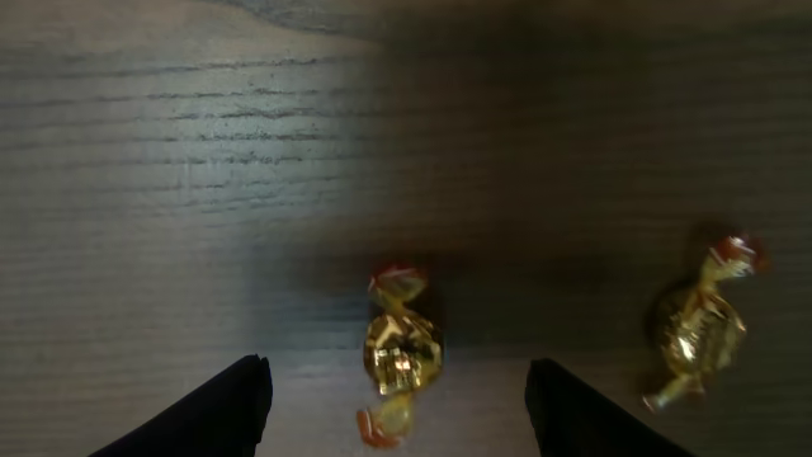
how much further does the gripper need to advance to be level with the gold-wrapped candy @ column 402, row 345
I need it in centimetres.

0.9

